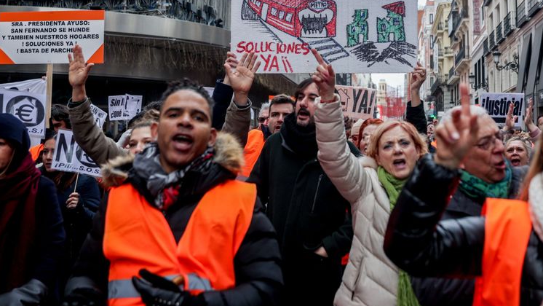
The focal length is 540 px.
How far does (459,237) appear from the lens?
5.78 feet

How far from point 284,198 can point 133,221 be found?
5.05 feet

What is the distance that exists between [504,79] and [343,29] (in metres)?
29.8

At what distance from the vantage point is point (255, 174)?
3.81 meters

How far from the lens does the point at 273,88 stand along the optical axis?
24750 mm

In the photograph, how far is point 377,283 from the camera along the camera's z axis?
283cm

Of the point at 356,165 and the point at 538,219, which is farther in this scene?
the point at 356,165

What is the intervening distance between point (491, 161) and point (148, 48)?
54.2 ft

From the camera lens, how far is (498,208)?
173 cm

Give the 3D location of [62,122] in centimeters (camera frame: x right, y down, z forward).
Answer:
(-198, -30, 525)

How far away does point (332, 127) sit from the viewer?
9.54ft

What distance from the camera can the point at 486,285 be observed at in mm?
1698

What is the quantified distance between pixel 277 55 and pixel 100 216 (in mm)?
3359

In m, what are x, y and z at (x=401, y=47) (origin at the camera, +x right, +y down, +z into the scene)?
(1.21, -0.98, 5.00)

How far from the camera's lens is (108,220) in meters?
2.16

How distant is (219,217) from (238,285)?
0.27 m

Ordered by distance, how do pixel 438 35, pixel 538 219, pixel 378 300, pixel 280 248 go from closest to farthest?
pixel 538 219
pixel 378 300
pixel 280 248
pixel 438 35

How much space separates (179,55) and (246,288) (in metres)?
17.2

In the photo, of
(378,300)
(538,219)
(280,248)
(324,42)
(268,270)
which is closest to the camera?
(538,219)

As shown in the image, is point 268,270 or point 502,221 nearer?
point 502,221

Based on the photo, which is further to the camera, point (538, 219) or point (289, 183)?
point (289, 183)

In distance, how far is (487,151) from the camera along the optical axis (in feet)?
8.13

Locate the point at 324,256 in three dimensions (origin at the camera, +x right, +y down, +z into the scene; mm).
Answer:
(320, 619, 3238)
